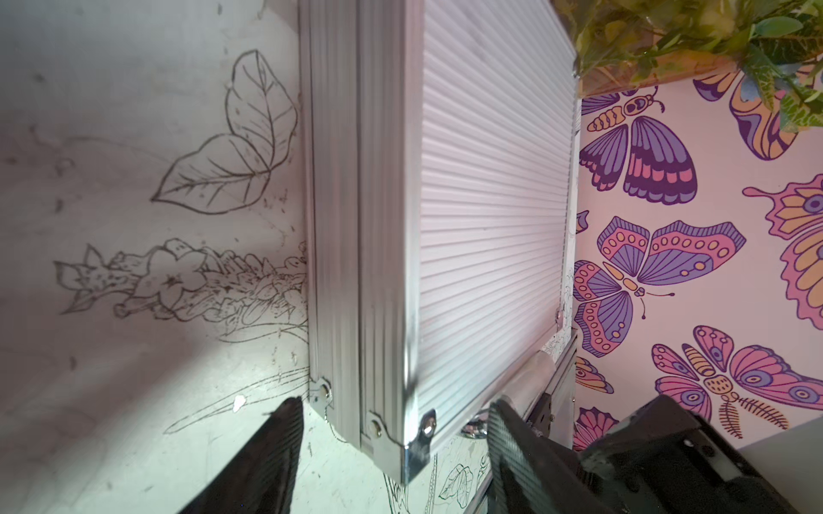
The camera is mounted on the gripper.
The distance separating the silver ribbed poker set case at pixel (438, 99) from the fingertips is 4 in.
